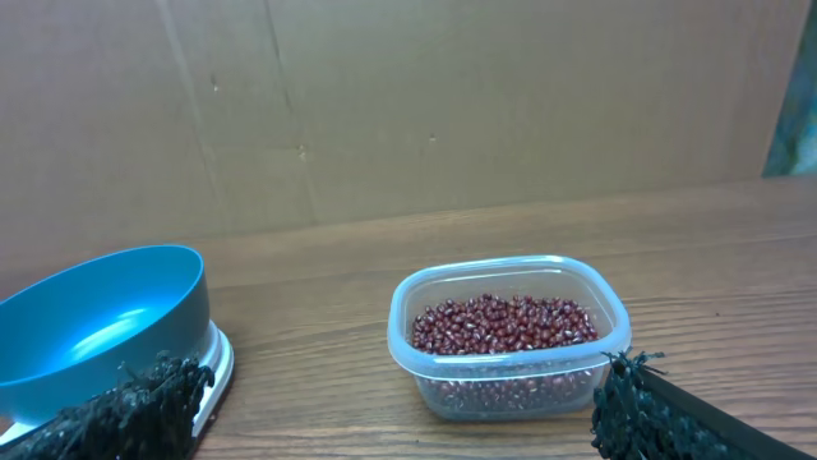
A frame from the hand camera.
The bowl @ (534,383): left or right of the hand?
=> right
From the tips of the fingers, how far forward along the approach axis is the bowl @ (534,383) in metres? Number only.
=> 0.120
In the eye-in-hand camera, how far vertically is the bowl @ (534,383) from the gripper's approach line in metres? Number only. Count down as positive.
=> 0.122
